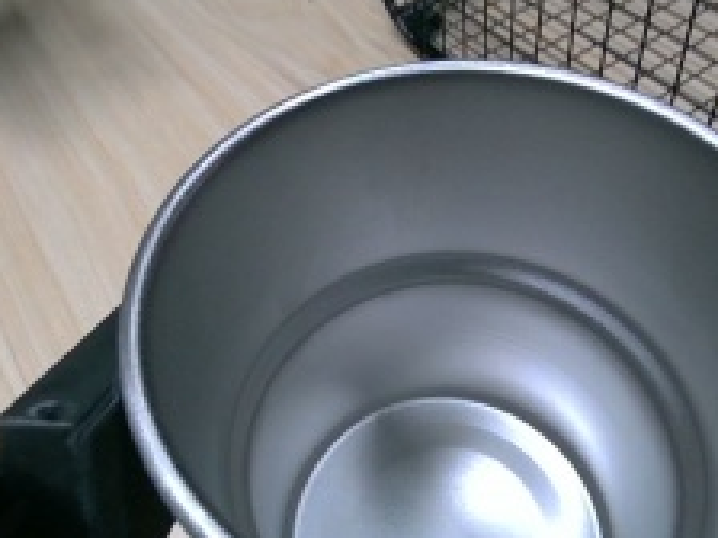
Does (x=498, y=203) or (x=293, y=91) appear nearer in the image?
(x=498, y=203)

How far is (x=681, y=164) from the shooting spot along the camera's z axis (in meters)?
0.078

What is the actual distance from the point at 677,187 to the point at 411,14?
9.70 inches

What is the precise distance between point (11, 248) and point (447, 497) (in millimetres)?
213

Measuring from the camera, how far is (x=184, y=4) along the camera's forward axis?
0.353 m

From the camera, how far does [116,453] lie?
0.224ft

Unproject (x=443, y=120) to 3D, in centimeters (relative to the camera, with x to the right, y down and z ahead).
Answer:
(1.1, -1.9, 8.8)

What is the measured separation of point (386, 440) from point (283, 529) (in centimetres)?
2.2

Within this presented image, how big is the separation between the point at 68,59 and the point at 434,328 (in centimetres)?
29.1

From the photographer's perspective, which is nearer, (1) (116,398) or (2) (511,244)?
(1) (116,398)

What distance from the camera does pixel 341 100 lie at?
0.084 m

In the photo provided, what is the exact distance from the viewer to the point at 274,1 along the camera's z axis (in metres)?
0.344

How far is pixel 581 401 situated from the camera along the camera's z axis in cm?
10.4

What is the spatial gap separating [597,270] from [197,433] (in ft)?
0.187

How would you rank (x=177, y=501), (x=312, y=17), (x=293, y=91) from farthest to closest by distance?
1. (x=312, y=17)
2. (x=293, y=91)
3. (x=177, y=501)

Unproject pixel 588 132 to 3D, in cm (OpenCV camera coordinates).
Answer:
(2.8, -1.7, 8.4)

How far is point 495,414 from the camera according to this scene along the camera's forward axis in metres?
0.115

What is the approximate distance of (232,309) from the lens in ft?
0.282

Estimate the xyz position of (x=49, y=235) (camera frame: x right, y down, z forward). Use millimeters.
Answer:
(-113, -12, 262)

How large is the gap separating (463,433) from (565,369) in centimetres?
2.1

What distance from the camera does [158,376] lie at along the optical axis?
67 millimetres

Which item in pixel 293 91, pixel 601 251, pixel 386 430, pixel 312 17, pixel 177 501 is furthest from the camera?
pixel 312 17

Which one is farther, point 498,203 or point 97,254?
point 97,254
